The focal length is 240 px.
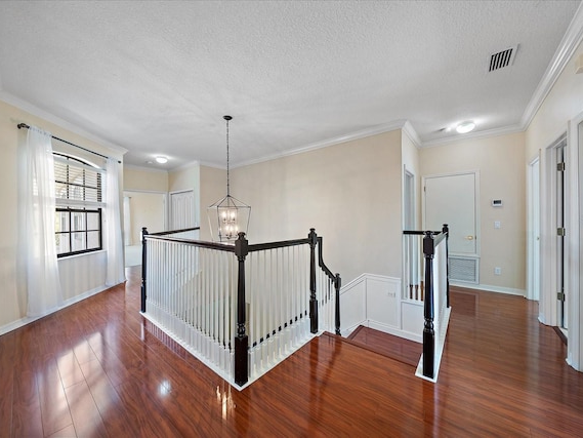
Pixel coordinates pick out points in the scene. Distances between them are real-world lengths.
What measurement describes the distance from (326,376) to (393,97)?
3016 mm

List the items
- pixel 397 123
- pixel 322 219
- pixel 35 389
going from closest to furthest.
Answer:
1. pixel 35 389
2. pixel 397 123
3. pixel 322 219

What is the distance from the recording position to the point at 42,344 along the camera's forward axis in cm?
240

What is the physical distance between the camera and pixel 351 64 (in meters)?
2.19

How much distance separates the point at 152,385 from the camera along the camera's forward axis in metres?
1.81

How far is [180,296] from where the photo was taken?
8.33ft

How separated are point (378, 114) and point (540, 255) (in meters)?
2.66

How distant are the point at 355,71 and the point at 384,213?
2.08 m

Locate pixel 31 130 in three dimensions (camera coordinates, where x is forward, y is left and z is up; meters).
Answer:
(2.91, 3.19, 1.08)

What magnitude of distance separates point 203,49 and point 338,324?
127 inches

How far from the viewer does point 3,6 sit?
5.16 feet

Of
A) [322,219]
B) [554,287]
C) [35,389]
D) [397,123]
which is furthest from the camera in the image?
[322,219]

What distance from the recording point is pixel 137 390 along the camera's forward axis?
175 cm

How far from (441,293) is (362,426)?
1.66m

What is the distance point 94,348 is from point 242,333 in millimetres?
1627

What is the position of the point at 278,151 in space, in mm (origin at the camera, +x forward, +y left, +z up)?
(5051, 284, 1443)

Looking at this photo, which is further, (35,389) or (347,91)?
(347,91)

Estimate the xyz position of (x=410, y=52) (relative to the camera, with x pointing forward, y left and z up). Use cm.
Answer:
(205, -103, 144)

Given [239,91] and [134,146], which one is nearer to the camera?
[239,91]

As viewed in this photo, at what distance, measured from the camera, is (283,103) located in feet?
9.71

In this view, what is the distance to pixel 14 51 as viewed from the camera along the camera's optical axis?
1.99m

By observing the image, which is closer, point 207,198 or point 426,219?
point 426,219

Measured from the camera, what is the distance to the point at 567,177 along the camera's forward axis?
6.91 feet
